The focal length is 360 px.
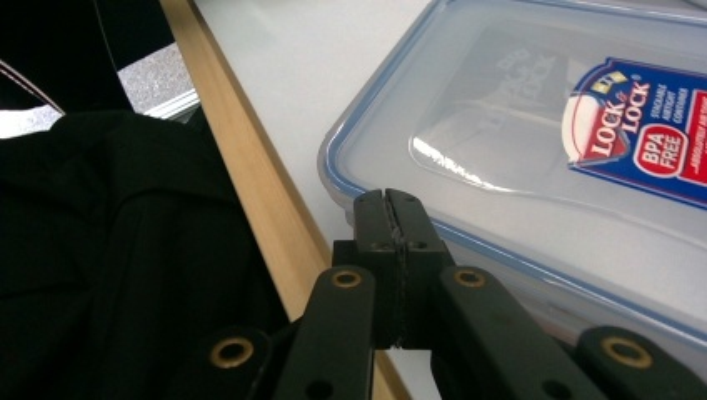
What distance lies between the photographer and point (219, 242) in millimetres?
218

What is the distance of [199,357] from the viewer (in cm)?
5.4

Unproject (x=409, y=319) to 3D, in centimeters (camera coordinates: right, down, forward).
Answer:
(1.2, 2.6, 8.0)

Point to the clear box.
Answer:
(532, 167)

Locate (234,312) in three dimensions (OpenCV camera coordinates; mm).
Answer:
(-65, 62, 200)

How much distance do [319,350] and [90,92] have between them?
0.537 meters

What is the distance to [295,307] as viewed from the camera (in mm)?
176

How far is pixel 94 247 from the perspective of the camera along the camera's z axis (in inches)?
8.96

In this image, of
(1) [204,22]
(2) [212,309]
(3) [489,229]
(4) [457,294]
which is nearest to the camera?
(4) [457,294]

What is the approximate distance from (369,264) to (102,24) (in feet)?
1.681

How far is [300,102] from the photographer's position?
242 millimetres

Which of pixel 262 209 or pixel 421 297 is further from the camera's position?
pixel 262 209

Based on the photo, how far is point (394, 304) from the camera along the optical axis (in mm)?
80

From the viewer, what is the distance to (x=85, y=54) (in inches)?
16.68

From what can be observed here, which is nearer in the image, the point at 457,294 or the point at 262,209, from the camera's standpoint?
the point at 457,294

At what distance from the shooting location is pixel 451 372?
0.067 m

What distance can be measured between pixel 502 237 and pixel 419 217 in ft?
0.280

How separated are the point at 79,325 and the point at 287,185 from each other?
0.133m
